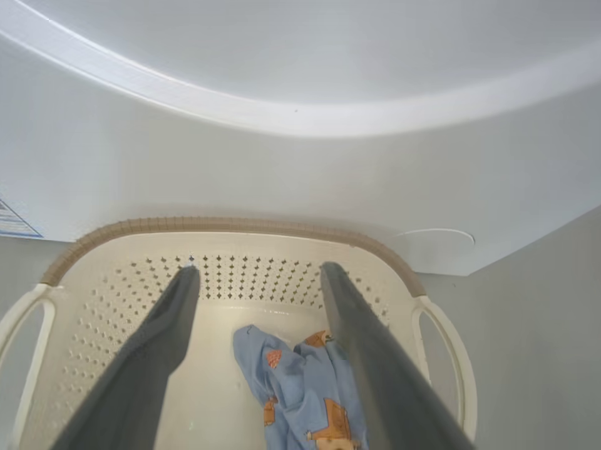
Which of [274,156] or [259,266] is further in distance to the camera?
[259,266]

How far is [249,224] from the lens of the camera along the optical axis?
0.249 metres

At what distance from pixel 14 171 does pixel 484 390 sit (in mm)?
495

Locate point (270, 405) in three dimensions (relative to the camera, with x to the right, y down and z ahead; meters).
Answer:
(-0.023, 0.139, 0.238)

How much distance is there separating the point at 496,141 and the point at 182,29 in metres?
0.191

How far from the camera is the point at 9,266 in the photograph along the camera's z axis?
1.033 feet

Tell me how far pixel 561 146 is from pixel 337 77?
0.493 feet

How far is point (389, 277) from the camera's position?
266 millimetres

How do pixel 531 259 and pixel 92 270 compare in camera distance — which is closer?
pixel 92 270

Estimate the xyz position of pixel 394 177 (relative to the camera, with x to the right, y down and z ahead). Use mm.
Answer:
(66, -34, 226)

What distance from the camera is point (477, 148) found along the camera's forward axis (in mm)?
202

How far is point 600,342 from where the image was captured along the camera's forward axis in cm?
42.6

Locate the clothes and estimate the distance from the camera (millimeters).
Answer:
(300,387), 229 millimeters

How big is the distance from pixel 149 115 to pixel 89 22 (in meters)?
0.051

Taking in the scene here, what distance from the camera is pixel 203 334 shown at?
1.061 ft

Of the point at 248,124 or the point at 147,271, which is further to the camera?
the point at 147,271

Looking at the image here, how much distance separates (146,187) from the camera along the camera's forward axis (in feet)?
0.736

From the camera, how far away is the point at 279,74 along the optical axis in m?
0.168
